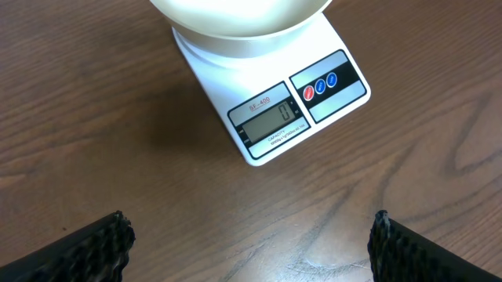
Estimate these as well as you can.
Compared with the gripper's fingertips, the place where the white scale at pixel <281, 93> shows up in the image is higher.
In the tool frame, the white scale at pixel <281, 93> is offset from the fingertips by 1.1in right, 0.1in up and 7.1in forward.
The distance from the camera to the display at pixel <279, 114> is 10.0in.
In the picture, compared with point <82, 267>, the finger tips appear higher.
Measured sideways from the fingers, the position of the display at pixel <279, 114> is 1.0in right.
